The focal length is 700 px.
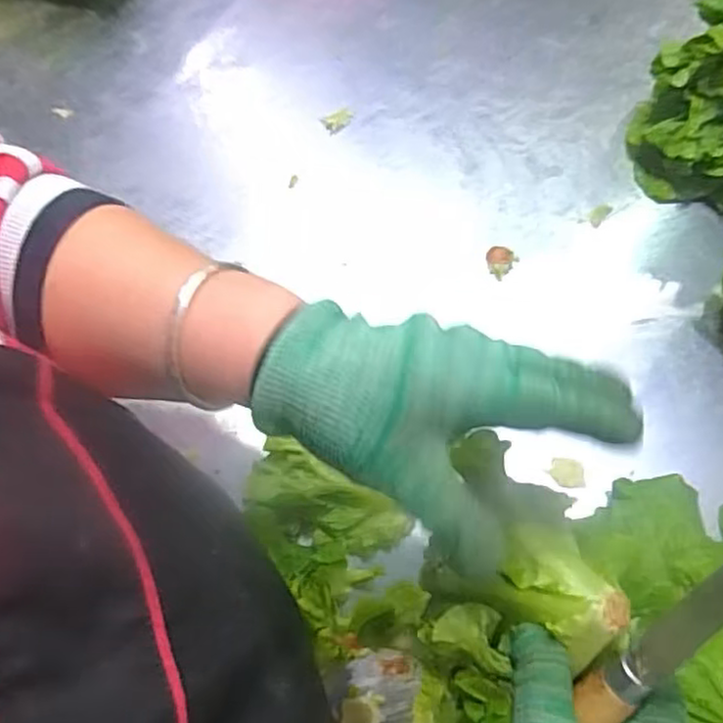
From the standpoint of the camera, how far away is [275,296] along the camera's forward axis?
0.961 feet

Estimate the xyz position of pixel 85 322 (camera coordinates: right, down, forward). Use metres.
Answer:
(-0.110, -0.012, 0.302)

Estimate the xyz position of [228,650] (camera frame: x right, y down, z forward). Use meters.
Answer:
(-0.045, 0.100, 0.231)

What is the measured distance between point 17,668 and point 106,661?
2.4 centimetres

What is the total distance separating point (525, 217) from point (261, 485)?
0.28 meters

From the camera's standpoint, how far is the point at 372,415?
0.838ft

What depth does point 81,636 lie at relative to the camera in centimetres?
20.0

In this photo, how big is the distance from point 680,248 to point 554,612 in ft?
1.18

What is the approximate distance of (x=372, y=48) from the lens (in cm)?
64.4

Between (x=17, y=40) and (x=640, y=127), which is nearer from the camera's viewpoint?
(x=640, y=127)

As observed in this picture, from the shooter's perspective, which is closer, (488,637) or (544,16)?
(488,637)

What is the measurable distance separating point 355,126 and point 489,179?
4.65 inches

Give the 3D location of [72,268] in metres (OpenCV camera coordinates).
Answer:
(-0.115, -0.034, 0.305)

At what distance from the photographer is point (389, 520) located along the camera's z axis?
43.7cm

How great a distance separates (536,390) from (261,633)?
0.450 ft

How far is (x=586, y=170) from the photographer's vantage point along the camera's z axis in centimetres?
56.3

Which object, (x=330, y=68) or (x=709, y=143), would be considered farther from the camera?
(x=330, y=68)

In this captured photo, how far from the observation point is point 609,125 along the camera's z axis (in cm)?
57.9

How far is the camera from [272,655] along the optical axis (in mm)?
251

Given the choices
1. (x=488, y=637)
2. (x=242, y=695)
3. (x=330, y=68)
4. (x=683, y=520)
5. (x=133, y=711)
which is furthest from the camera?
(x=330, y=68)

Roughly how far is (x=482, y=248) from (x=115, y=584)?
0.39 meters

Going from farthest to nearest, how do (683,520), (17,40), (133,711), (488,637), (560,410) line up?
(17,40), (683,520), (488,637), (560,410), (133,711)

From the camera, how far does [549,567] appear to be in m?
0.27
